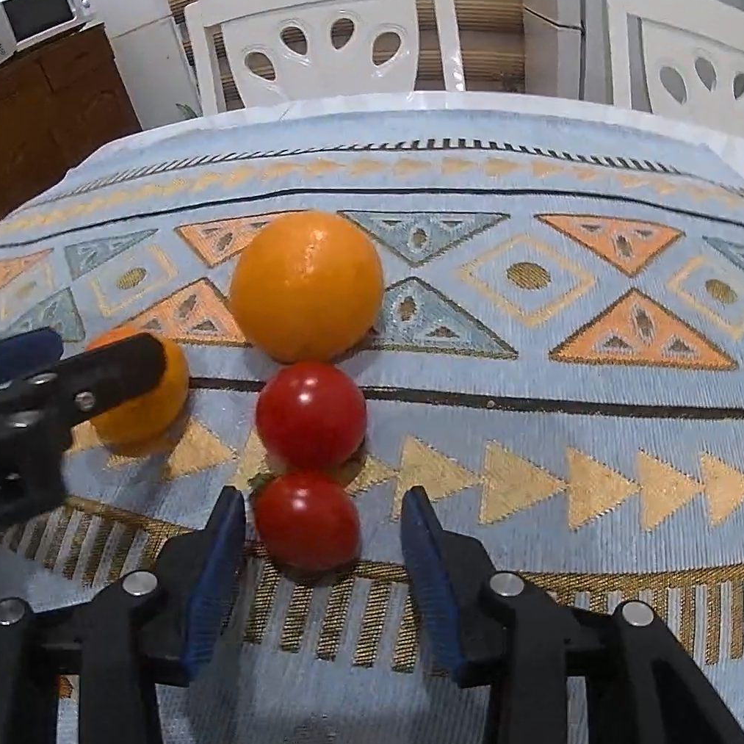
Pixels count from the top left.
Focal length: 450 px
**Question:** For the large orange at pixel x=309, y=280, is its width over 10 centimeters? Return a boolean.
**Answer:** false

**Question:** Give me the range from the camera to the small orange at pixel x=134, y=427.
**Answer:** 15 centimeters

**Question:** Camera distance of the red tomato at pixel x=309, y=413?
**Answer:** 13 centimeters

